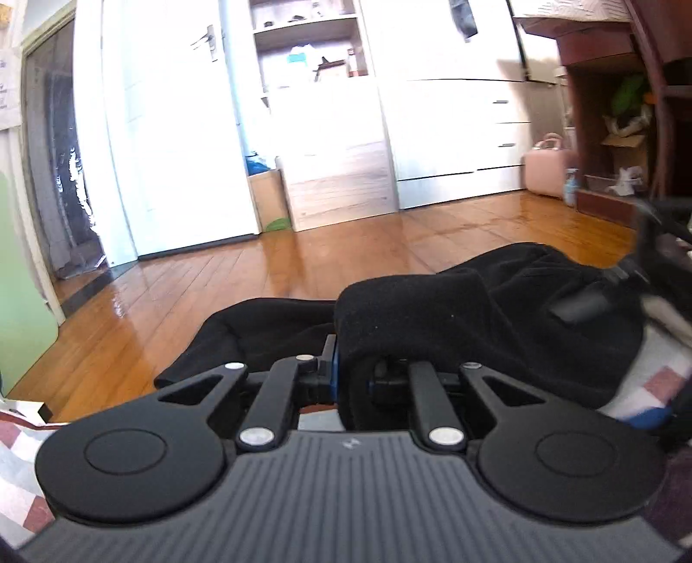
[request] I'd like to know which is nearer the camera: the point at (x=424, y=61) or the point at (x=325, y=284). Use a full sentence.
[reply] Of the point at (x=424, y=61) and the point at (x=325, y=284), the one in front from the camera's view is the point at (x=325, y=284).
[request] how far is the point at (x=168, y=211) from the point at (x=126, y=96) in real life
[metres] Use a full sentence.
[reply] The distance of the point at (x=126, y=96) from the point at (x=168, y=211) is about 0.71 m.
[request] Are the camera and the point at (x=168, y=211) less than 3.1 m apart? Return a boolean.
[reply] True
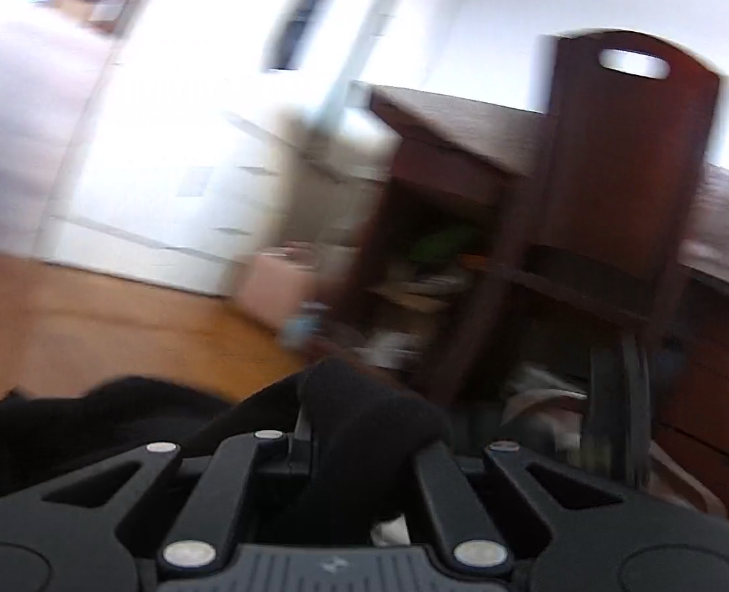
[request] I'd like to know which is nearer the camera: the point at (x=219, y=271) or the point at (x=201, y=7). Use a full sentence.
[reply] Of the point at (x=219, y=271) and the point at (x=201, y=7), the one in front from the camera's view is the point at (x=201, y=7).
[request] how far is the point at (x=187, y=52) from the point at (x=105, y=368) in real life
[metres] Use a full sentence.
[reply] The distance of the point at (x=105, y=368) from the point at (x=187, y=52) is about 0.98 m.
[request] Are the camera and the point at (x=405, y=298) less than 3 m apart? Return a boolean.
[reply] True
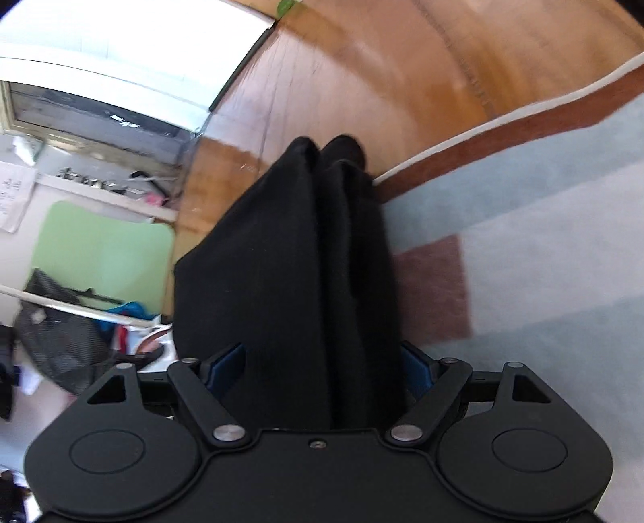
[request] I'd like to know which is nearer the camera: the point at (x=123, y=155) or the point at (x=271, y=101). Use a full sentence.
[reply] Of the point at (x=123, y=155) and the point at (x=271, y=101), the one in front from the camera's view is the point at (x=271, y=101).
[request] how far is the point at (x=116, y=155) from the point at (x=167, y=145) in real life
[metres] Use a full sentence.
[reply] The distance of the point at (x=167, y=145) from the point at (x=116, y=155) is about 0.51 m.
[request] Are the camera and the point at (x=418, y=218) less than 0.13 m apart? Return a boolean.
[reply] False
